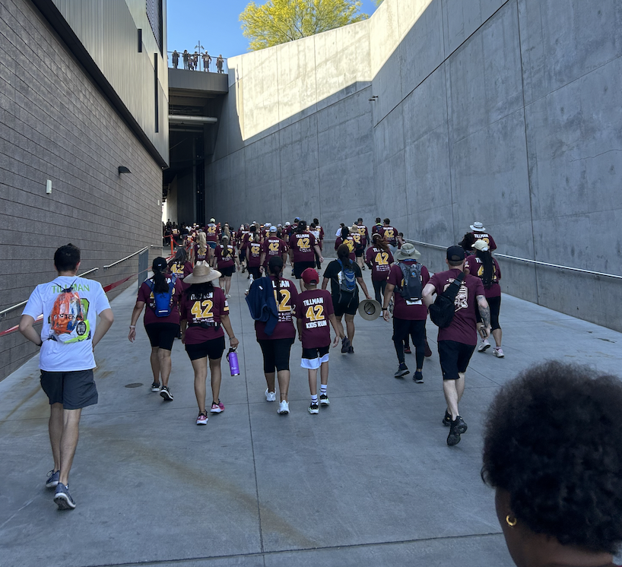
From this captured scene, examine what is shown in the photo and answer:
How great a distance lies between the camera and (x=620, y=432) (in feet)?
3.47

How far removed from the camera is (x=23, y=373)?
7.67 m

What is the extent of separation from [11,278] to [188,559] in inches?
240

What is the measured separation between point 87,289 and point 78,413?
0.98 m

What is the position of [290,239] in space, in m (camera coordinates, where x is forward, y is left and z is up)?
(11.59, 0.46, 1.00)

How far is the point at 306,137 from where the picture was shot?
26500mm

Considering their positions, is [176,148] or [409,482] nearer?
[409,482]

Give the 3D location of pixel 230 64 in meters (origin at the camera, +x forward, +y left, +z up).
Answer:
(32.69, 5.21, 14.06)

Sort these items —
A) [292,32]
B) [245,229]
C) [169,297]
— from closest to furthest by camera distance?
[169,297], [245,229], [292,32]

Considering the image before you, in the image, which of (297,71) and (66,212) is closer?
(66,212)

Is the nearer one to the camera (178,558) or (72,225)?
(178,558)

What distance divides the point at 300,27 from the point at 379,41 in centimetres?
2212

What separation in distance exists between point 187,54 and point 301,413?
108ft

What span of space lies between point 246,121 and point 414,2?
16609 millimetres

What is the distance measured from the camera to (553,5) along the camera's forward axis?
973 centimetres

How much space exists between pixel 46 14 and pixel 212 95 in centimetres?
2752

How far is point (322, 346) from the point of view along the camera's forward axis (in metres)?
5.96

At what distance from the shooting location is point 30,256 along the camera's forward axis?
8258mm

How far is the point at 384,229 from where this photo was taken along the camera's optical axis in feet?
49.3

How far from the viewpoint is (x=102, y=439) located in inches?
201

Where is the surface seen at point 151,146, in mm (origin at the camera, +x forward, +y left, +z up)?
(19000, 5956, 5132)

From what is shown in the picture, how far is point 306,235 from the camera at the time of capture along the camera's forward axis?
11609 millimetres

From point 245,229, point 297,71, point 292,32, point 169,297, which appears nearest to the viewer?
point 169,297
